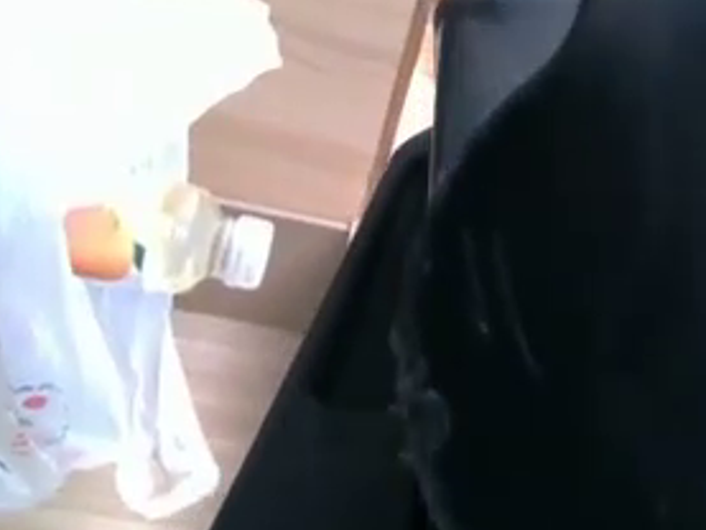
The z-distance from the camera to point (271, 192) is 919 millimeters.
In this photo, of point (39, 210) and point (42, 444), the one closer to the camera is point (39, 210).
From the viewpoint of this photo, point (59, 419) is 497 millimeters away.
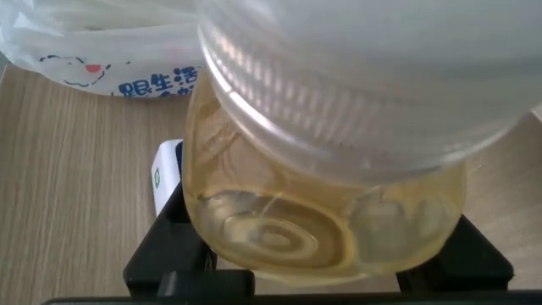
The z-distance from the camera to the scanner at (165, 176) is 250 millimeters.
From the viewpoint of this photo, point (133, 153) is 310 millimeters away.
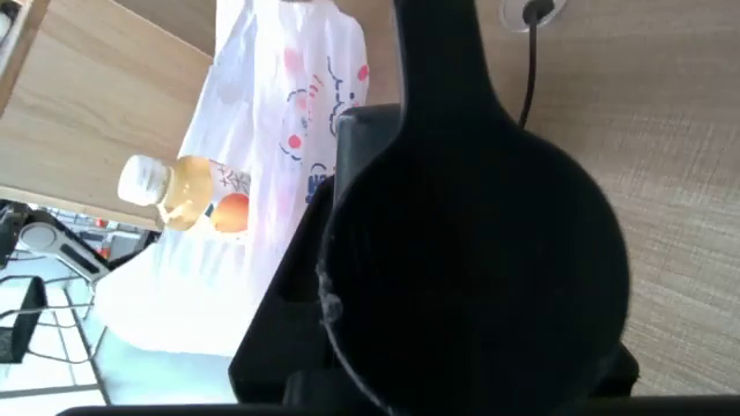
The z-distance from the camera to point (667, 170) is 233 millimeters.
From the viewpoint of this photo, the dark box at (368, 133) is 83 millimeters away.
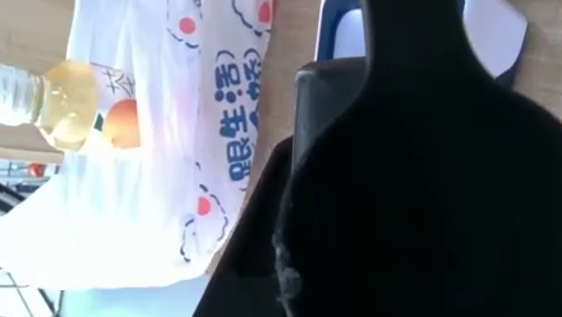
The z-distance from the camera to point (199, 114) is 325 millimeters.
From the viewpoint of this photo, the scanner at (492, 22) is 187 millimeters away.
